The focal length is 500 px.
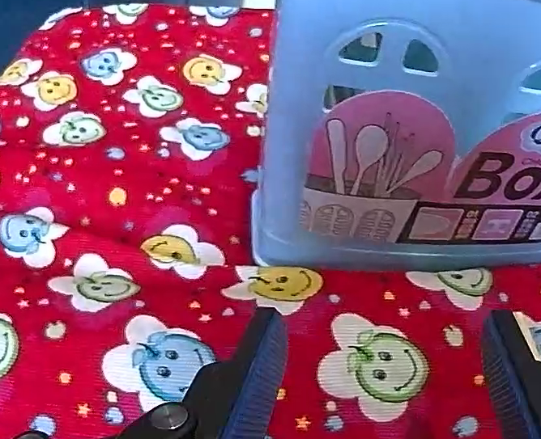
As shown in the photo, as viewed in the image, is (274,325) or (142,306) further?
(142,306)

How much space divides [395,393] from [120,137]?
0.656 feet

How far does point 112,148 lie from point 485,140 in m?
0.190

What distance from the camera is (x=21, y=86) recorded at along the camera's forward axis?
0.300m

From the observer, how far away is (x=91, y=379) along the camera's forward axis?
0.160m

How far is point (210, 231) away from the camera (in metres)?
0.234

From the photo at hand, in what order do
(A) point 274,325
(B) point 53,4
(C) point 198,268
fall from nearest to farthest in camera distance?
(A) point 274,325 → (C) point 198,268 → (B) point 53,4

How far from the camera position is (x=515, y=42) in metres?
0.134

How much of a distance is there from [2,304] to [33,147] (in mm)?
111

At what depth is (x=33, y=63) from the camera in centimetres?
32.6

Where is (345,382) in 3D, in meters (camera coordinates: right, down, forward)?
(0.024, 0.057, 0.167)

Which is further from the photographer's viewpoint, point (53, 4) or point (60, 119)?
point (53, 4)

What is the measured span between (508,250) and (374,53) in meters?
0.115

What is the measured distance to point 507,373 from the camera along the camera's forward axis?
0.087m

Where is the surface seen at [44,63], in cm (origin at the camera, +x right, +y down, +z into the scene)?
(-17.0, -10.8, 32.8)

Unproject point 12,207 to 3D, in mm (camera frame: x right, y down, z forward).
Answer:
(-132, -4, 230)

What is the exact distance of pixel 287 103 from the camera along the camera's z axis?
0.531 feet

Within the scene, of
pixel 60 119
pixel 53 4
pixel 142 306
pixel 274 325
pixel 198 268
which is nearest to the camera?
pixel 274 325

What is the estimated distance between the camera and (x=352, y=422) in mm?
161

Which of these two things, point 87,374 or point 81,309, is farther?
point 81,309

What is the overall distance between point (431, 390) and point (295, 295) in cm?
6.2

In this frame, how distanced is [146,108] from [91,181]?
0.072 metres

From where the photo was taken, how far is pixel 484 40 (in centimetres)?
13.4
